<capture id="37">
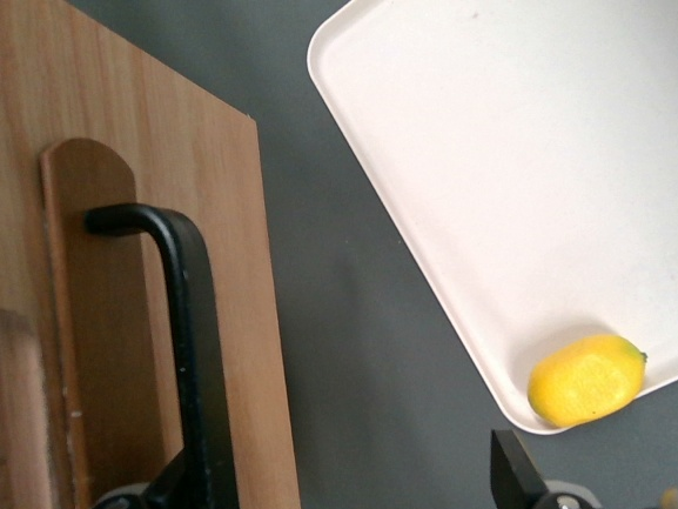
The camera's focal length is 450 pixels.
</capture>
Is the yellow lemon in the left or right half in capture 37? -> Right.
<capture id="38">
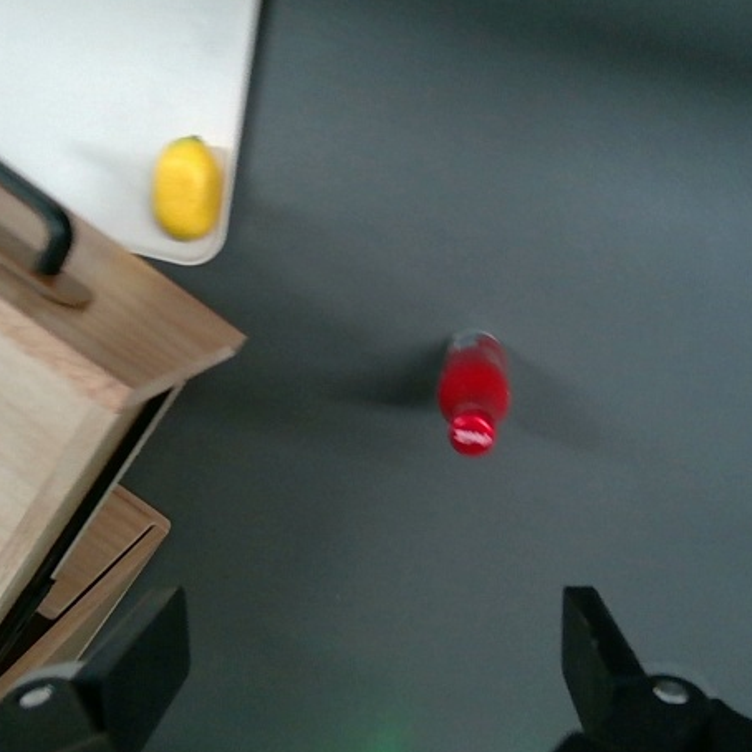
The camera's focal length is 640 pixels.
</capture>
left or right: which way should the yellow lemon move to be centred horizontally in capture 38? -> Right.
